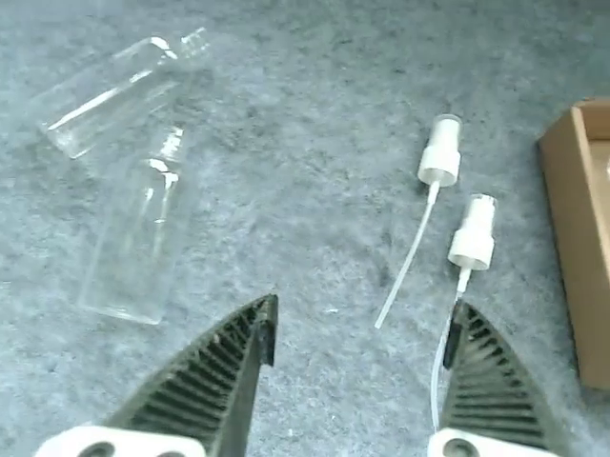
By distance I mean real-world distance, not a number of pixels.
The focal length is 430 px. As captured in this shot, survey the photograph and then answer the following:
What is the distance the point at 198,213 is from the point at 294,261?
0.065 m

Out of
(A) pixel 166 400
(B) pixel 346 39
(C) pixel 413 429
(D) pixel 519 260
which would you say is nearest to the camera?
(A) pixel 166 400

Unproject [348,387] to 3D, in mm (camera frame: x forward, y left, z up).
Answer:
(239, -18, -88)

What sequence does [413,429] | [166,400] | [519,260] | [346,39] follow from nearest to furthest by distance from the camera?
[166,400]
[413,429]
[519,260]
[346,39]

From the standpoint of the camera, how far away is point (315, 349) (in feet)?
0.800

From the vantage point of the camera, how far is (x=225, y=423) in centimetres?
7.8

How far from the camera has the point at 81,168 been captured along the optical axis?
10.45 inches

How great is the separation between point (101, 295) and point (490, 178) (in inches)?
9.61

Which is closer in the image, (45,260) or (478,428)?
(478,428)

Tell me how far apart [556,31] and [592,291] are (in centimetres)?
18.6

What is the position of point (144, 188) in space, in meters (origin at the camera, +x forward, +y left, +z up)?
(0.263, 0.105, 0.025)

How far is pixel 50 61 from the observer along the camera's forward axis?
0.926 feet

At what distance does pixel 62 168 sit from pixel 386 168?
200 millimetres

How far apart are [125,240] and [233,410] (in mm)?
200

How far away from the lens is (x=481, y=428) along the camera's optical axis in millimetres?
84

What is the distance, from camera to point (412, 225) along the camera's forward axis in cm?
26.3

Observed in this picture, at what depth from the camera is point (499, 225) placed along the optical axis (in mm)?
264

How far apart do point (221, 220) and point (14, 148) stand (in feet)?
0.452

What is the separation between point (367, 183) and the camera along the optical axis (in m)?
0.268

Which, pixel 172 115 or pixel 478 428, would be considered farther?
pixel 172 115

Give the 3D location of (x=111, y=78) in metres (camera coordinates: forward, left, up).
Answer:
(0.280, 0.132, 0.098)

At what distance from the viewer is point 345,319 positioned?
0.248 metres

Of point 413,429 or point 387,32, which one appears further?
point 387,32
